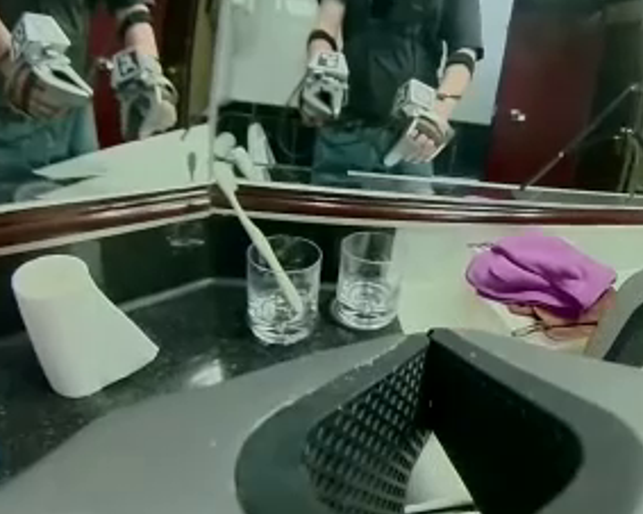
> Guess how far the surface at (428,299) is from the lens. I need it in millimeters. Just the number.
461
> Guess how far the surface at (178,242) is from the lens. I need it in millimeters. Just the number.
423
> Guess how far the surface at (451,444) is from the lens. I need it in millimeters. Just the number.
98
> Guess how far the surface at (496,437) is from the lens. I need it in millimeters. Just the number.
75
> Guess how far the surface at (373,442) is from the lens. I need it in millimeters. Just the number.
84
